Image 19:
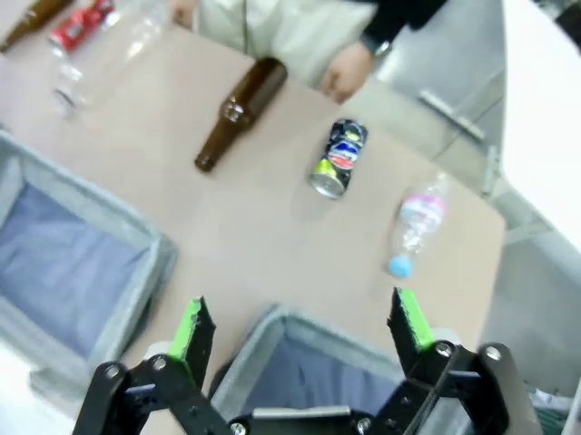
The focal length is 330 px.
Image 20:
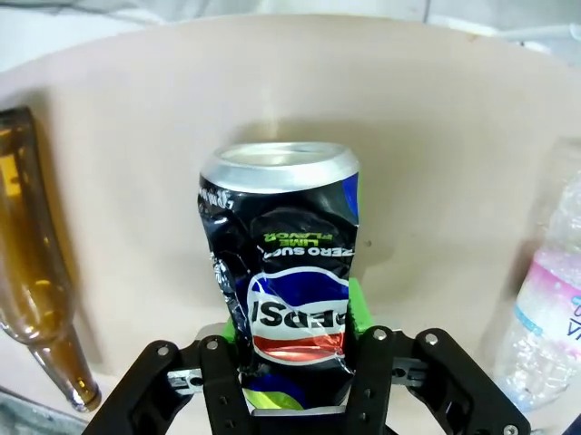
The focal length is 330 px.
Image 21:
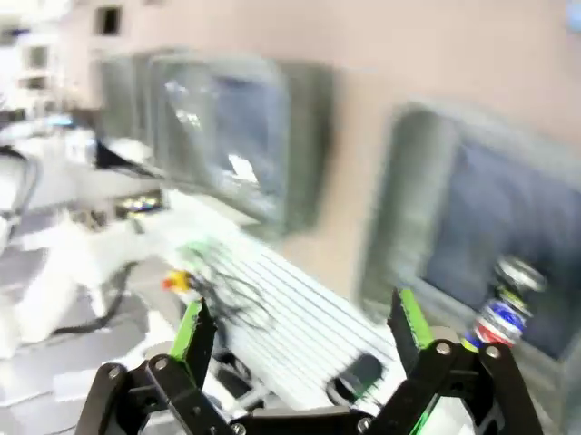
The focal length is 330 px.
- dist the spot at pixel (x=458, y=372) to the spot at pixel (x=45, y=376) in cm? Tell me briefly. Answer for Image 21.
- Looks like 359.4 centimeters.
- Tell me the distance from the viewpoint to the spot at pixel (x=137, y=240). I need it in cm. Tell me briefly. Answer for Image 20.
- Its depth is about 14.9 centimeters.
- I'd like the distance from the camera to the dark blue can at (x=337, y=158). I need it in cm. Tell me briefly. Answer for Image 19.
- It's 42.2 centimeters away.
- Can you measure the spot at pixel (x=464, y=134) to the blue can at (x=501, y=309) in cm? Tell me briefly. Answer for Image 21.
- They're about 17.9 centimeters apart.
